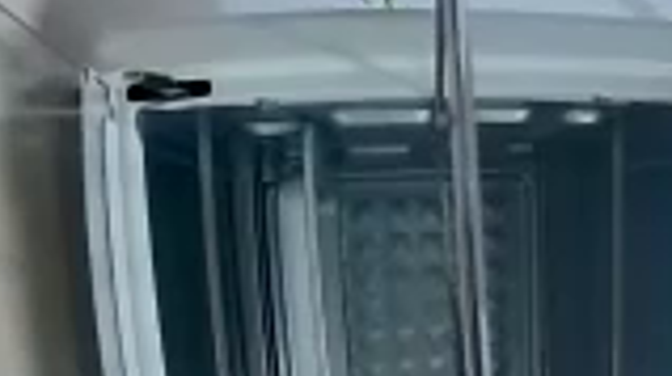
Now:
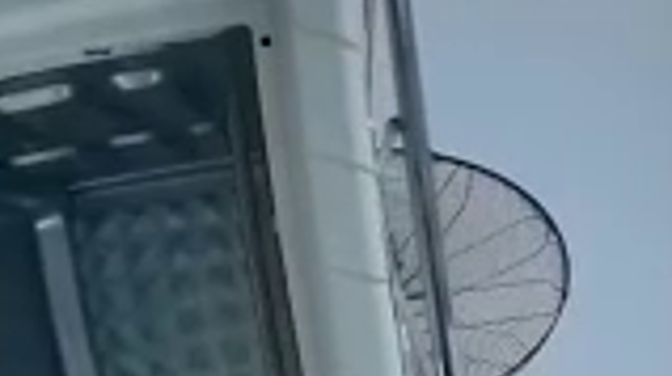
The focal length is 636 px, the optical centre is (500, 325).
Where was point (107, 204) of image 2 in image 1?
[363, 196]
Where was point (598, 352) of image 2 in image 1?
hidden
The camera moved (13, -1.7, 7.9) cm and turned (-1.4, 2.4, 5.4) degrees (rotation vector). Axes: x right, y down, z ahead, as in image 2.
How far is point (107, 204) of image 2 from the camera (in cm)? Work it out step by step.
In image 1: (363, 196)
Lens distortion: too large to triangulate
Depth ≈ 36.8 cm
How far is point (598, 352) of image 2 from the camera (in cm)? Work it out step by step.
In image 1: hidden, so can't triangulate
Depth ≈ 169.8 cm
